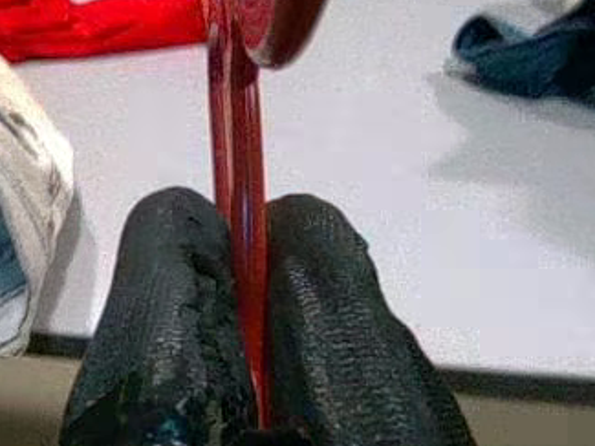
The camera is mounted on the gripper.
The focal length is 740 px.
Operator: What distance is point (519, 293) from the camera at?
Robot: 30.8 cm.
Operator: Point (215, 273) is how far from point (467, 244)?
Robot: 27.6 cm.
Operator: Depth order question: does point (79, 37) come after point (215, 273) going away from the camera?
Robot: Yes.
